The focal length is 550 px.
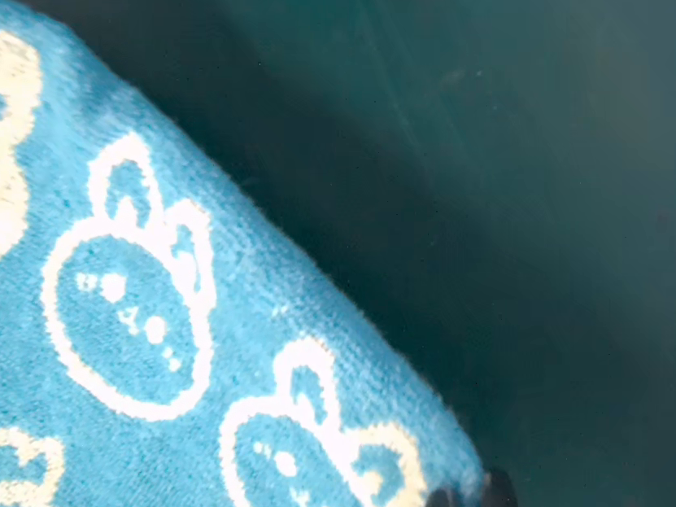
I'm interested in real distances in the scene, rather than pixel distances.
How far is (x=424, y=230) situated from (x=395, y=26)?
0.056m

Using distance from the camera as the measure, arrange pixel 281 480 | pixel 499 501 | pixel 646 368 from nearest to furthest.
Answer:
pixel 499 501
pixel 281 480
pixel 646 368

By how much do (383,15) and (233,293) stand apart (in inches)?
3.40

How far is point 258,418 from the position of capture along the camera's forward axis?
4.96 inches

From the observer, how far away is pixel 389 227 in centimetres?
15.7

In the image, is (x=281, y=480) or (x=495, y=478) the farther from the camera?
(x=281, y=480)

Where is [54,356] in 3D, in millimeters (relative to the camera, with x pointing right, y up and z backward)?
(-62, -21, -142)

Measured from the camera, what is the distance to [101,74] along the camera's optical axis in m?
0.129

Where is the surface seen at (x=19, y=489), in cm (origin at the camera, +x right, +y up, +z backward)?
(-6.9, -4.9, -14.4)

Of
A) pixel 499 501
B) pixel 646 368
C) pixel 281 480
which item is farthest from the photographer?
pixel 646 368

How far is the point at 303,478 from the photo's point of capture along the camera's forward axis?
12.0cm

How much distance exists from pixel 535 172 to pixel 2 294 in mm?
135

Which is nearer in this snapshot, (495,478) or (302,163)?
(495,478)

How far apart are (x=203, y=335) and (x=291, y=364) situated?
2.4 cm

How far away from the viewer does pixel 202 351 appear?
132 millimetres

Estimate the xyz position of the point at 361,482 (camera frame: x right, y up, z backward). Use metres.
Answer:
(0.006, -0.041, -0.112)

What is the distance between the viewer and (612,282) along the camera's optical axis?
0.149 meters

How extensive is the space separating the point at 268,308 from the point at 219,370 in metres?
0.020

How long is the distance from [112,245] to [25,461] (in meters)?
0.050

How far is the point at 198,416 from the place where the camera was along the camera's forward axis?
134 mm

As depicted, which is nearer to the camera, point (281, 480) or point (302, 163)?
point (281, 480)

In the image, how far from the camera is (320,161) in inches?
6.26

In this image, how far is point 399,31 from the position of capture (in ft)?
0.509
